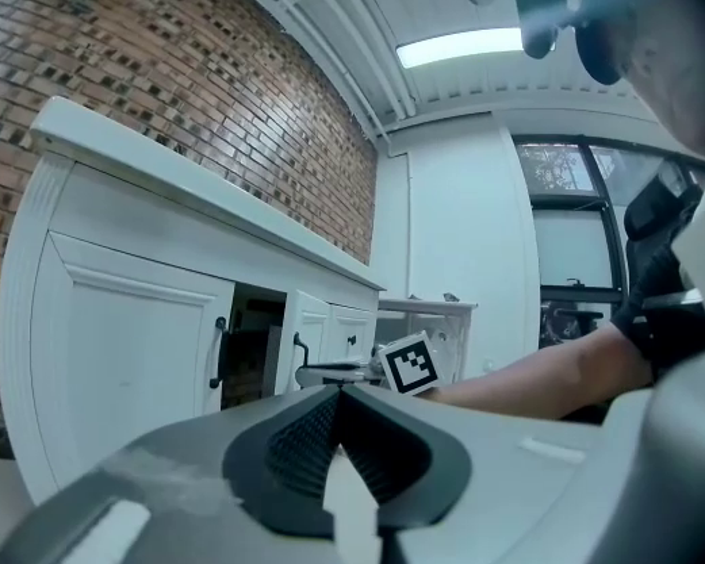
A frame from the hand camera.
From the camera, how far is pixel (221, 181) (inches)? 10.2 inches
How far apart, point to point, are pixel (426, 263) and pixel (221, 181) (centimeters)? 148.0 centimeters
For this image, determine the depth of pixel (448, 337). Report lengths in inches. 43.5 inches
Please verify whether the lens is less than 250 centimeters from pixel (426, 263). yep
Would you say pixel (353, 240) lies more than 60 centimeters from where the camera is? yep
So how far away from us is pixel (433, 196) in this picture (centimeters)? 160.9 centimeters
